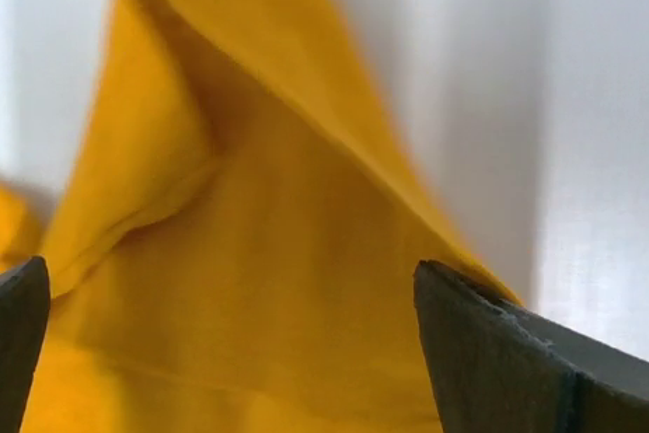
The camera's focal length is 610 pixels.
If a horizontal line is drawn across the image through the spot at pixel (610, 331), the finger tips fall above it.
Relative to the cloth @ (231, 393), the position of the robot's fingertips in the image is higher.
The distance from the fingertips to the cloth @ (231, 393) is 4 centimeters.
